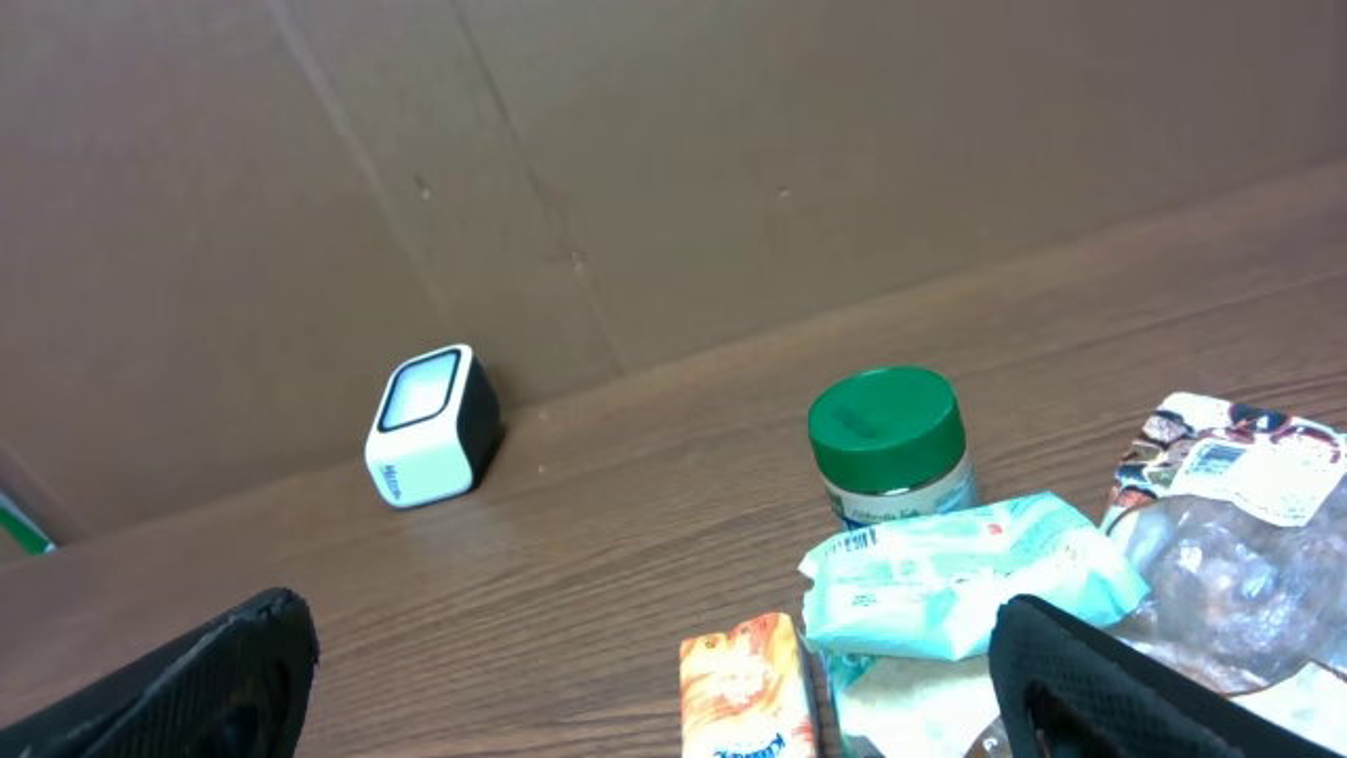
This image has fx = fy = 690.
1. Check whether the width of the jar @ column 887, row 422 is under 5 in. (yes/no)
Yes.
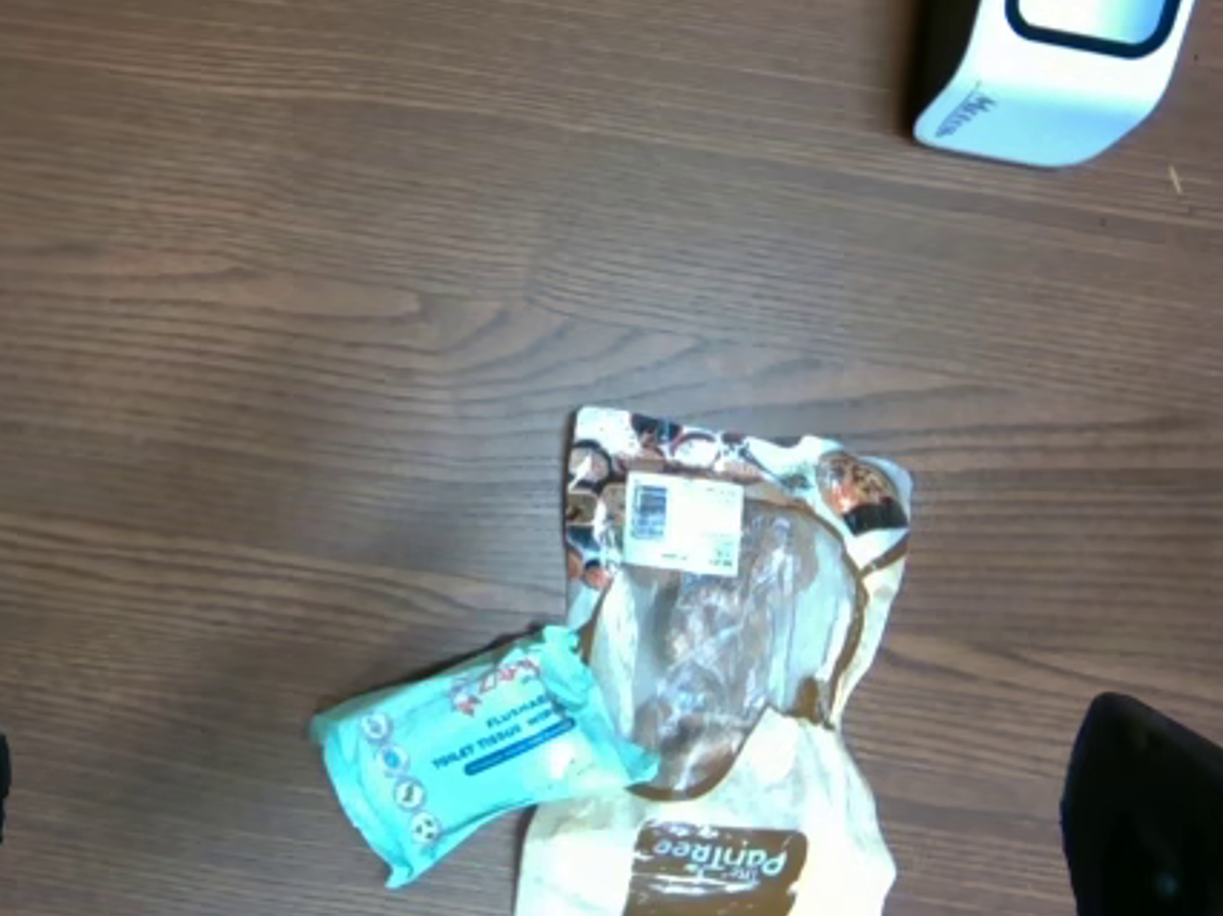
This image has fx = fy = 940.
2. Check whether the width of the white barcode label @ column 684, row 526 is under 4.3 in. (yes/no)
Yes.
